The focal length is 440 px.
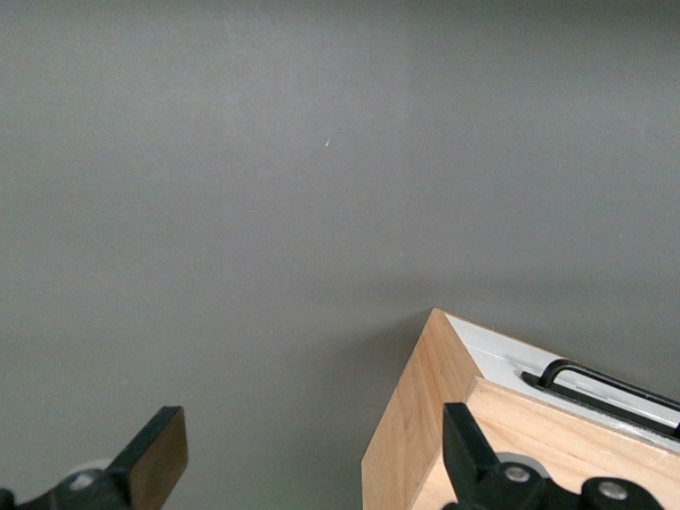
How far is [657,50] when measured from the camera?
0.52 metres

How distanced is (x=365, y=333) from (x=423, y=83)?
0.33 meters

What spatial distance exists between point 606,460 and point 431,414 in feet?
0.53

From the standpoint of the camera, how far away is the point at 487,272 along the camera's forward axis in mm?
581

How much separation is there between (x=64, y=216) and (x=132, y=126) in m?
0.15

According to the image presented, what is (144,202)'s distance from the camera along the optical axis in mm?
573

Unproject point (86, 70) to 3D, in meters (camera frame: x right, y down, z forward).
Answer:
(-0.310, -0.225, 0.543)

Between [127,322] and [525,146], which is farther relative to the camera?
[127,322]

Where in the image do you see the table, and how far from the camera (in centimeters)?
(315, 451), 63.9 centimeters

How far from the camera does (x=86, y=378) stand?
62.4 centimetres

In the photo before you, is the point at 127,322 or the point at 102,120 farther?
the point at 127,322

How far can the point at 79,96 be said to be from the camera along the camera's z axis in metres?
0.55

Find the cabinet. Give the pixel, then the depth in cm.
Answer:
(431, 444), 42.3 cm

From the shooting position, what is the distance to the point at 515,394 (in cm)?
38.5

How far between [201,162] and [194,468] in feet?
1.46

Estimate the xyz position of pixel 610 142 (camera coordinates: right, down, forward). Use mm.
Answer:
(336, -140, 545)

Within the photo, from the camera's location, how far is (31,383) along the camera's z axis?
24.72 inches

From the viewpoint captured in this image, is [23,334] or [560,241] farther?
[23,334]

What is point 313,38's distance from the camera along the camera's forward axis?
0.53 metres
